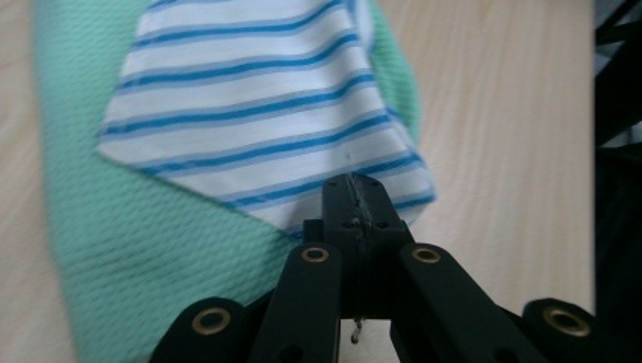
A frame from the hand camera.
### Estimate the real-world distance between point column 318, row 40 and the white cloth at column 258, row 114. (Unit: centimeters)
4.7

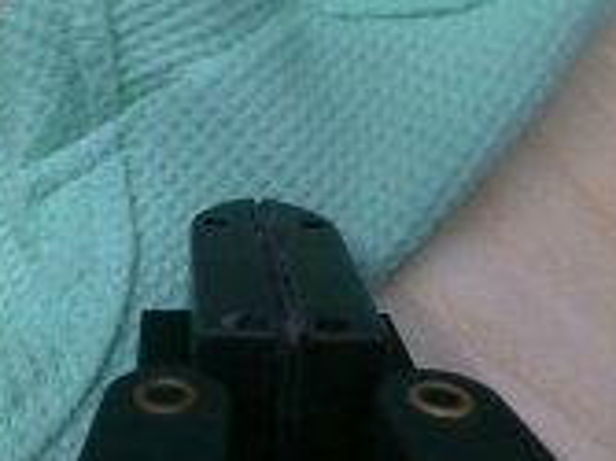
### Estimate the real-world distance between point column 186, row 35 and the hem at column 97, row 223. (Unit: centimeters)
2.8

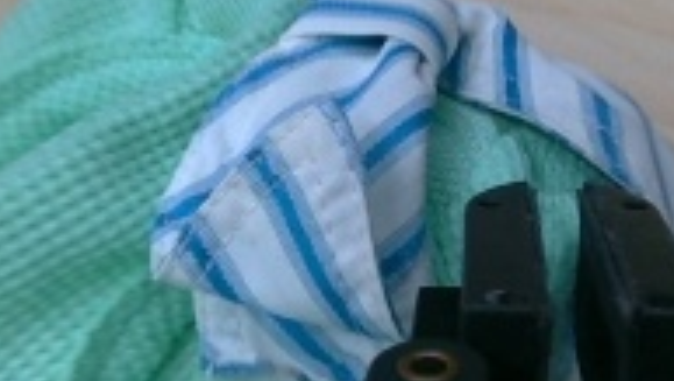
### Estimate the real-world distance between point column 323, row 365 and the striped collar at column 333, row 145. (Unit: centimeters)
2.8

